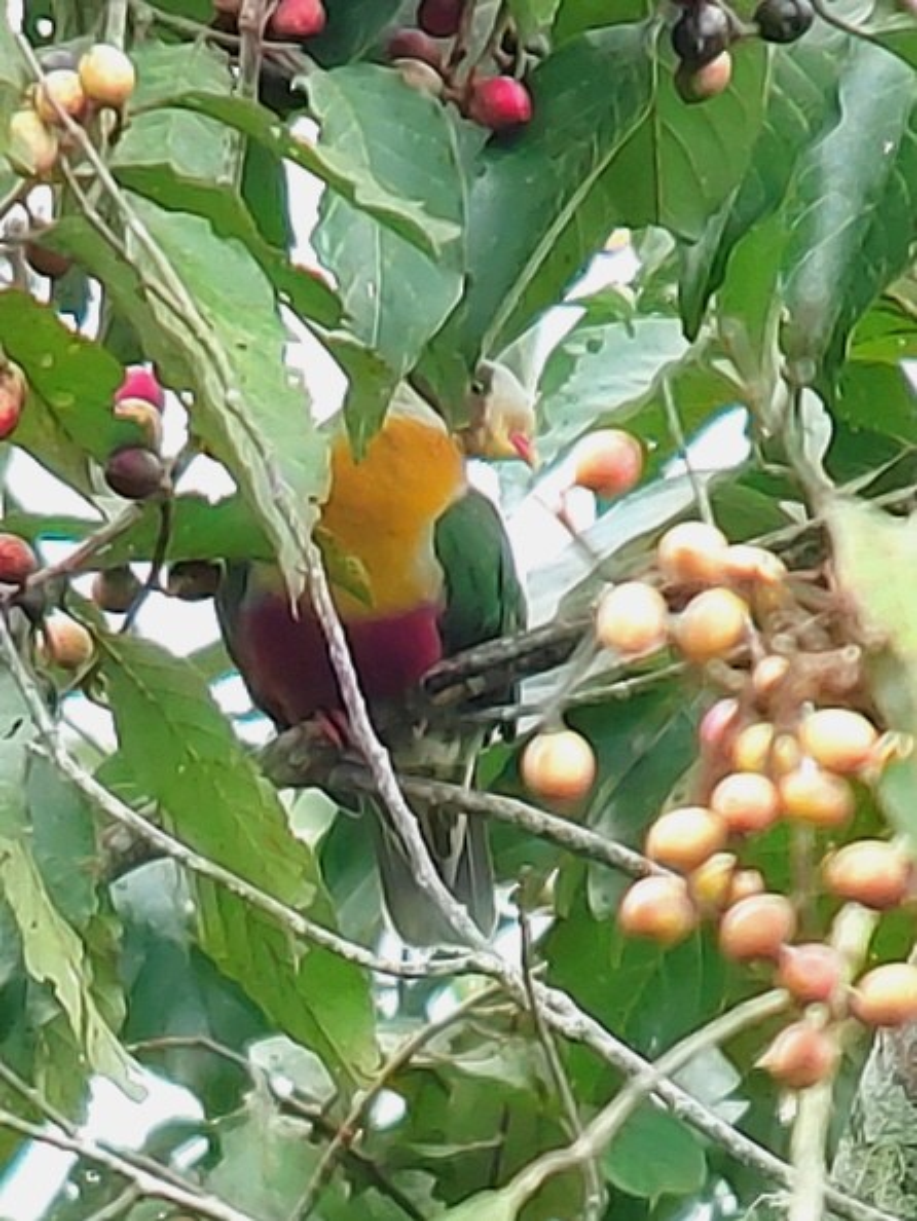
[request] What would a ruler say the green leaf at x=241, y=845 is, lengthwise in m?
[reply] 0.17
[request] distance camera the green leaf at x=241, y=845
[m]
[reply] 1.43
